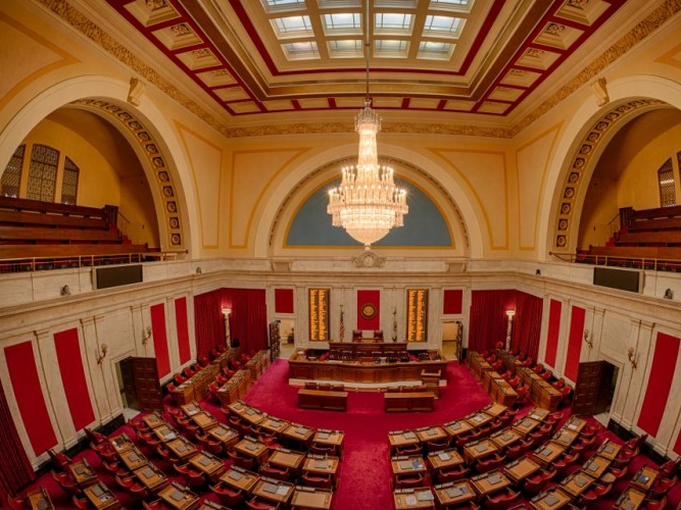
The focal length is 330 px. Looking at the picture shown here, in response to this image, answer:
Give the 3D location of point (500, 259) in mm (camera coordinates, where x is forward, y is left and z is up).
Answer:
(12551, -6435, -184)

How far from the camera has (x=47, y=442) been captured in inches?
280

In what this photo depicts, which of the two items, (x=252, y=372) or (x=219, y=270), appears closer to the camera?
(x=252, y=372)

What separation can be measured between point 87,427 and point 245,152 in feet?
32.7

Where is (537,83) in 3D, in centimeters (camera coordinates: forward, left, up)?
(917, -582, 506)

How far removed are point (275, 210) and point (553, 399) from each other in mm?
11271

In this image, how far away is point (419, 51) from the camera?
8617 mm

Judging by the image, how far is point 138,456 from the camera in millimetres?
6754

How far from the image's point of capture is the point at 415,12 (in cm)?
696

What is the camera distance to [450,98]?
10.1m

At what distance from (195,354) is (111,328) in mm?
3658

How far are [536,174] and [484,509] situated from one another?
32.7 ft

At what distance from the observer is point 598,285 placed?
8078 mm

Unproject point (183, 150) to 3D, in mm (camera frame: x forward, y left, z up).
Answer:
(10932, 4995, 3368)

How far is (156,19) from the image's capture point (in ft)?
24.2

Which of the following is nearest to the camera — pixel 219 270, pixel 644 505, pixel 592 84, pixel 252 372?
pixel 644 505

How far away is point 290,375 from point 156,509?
19.5 feet

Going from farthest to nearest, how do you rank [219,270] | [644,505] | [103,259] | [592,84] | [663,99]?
[219,270], [103,259], [592,84], [663,99], [644,505]

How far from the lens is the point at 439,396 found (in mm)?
10057

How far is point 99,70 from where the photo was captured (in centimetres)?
784

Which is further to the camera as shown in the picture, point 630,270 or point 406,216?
point 406,216

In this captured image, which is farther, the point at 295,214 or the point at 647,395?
the point at 295,214

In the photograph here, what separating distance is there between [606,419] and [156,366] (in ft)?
39.7
